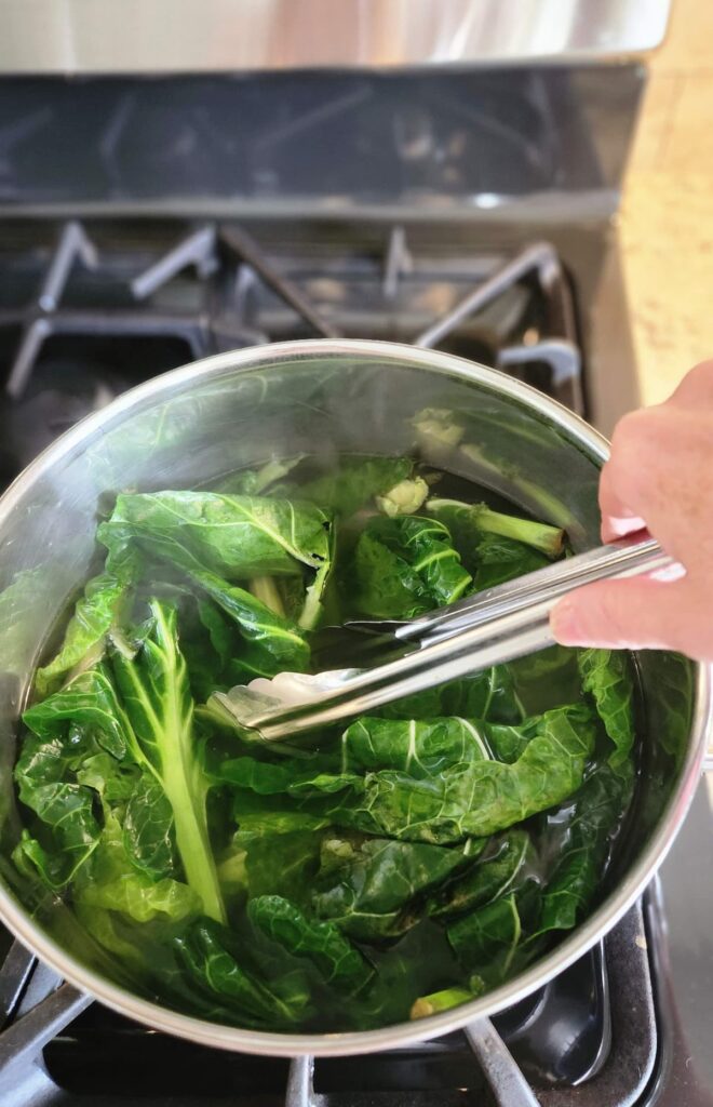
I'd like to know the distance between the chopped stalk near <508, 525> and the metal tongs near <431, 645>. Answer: 0.075 metres
